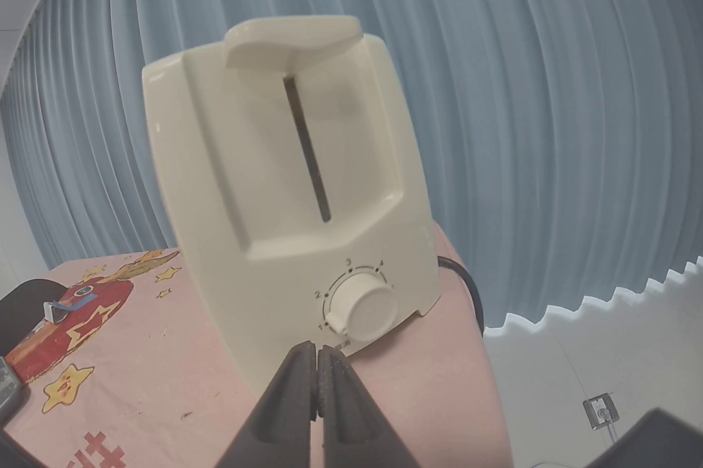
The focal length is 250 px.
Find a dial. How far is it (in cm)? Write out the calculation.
Pixel: (360, 309)
Opposite edges: (336, 333), (387, 282)
Apparent size = sqrt((387 - 336)^2 + (333 - 282)^2) = 72 px
Physical size ≈ 3.1 cm
Depth = focal length * physical size / apparent size = 250 * 3.1 / 72 = 10.8 cm
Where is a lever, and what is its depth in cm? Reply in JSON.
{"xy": [294, 39], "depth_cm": 7.6}
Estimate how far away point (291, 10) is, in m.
0.62
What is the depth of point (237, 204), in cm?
9.1
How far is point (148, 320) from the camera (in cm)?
20.4
